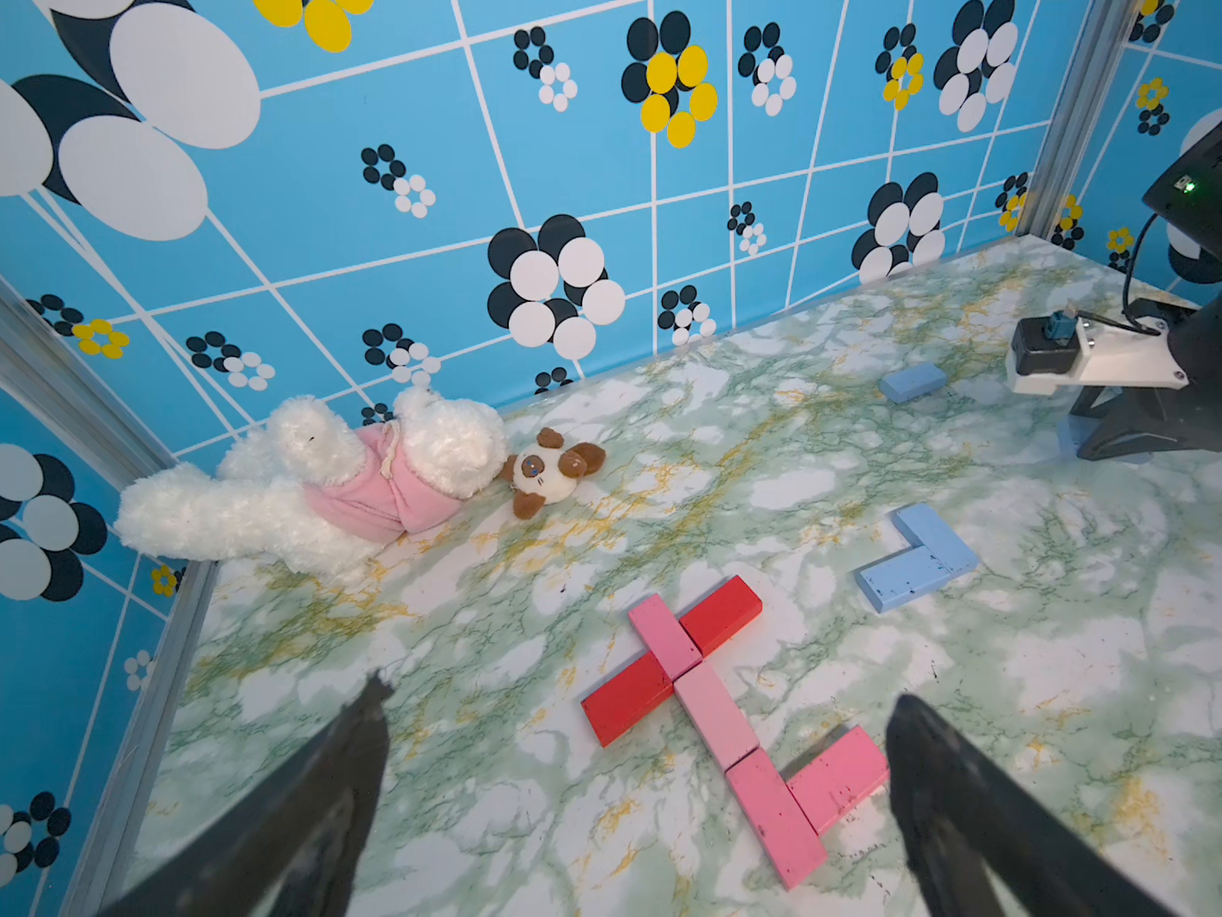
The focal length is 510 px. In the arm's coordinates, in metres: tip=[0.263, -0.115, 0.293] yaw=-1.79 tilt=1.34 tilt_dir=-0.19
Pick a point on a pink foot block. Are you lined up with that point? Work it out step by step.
Pink foot block: at (844, 775)
Where the gripper would land if it went straight down: below the picture
Offset right in the picture ≈ 0.100 m
Offset up in the picture ≈ 0.074 m
Picture right, in the arm's axes = (cos(yaw), sin(yaw)) = (cos(-1.79), sin(-1.79)) = (-0.217, -0.976)
Picture up, in the arm's axes = (-sin(yaw), cos(yaw)) = (0.976, -0.217)
Move = offset right × picture right + offset up × picture up = 0.100 × (-0.217, -0.976) + 0.074 × (0.976, -0.217) = (0.051, -0.114) m
New position = tip + move = (0.263, -0.115) + (0.051, -0.114) = (0.314, -0.229) m
Distance to move = √(0.051² + (-0.114)²) = 0.125 m
Lined up (within 0.02 m)? 0.125 ≥ 0.02, so no
